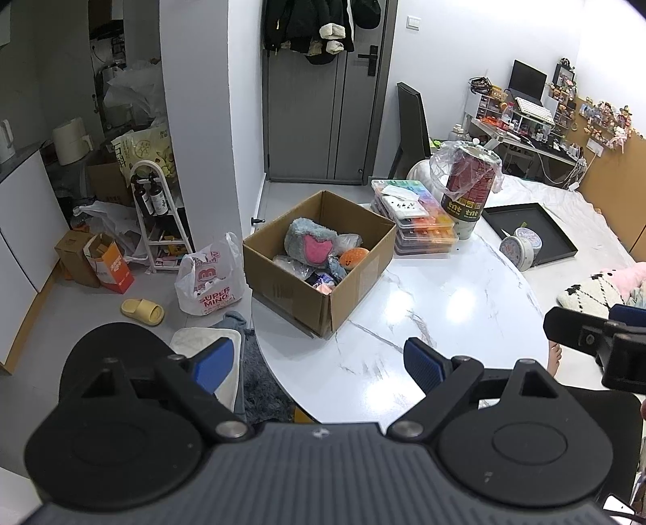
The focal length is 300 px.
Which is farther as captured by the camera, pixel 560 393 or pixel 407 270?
pixel 407 270

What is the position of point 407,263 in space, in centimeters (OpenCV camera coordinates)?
(16.8, -1.1, 55.6)

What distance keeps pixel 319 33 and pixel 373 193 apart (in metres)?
1.184

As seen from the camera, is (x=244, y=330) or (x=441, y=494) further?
(x=244, y=330)

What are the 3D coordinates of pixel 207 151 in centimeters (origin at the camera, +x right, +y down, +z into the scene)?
(-42.2, -44.7, 101.6)

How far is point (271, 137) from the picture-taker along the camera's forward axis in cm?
189.6

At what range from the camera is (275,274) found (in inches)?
15.66

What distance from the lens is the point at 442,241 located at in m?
0.559

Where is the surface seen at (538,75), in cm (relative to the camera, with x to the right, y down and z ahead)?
(160.5, -142.3, 139.7)

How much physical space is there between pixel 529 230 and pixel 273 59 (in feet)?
5.508

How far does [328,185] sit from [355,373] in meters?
1.890

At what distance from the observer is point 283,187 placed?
2.053 meters

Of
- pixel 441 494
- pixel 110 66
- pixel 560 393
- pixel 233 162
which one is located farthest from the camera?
pixel 110 66

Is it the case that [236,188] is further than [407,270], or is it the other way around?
[236,188]

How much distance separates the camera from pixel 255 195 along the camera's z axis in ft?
5.451

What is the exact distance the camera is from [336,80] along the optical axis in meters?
1.621

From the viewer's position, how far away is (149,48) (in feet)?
3.855

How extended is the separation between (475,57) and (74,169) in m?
2.623

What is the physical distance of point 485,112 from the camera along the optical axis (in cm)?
158.9

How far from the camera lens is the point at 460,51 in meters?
1.416

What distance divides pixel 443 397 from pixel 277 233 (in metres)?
0.422

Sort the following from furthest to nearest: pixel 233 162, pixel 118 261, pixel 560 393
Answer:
pixel 118 261 → pixel 233 162 → pixel 560 393

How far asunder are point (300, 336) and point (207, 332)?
2.931ft
